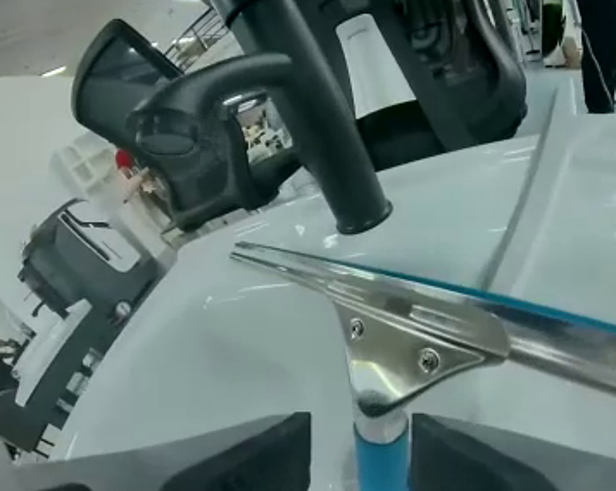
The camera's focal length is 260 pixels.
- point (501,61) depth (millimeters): 337
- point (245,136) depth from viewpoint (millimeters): 725
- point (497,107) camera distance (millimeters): 364
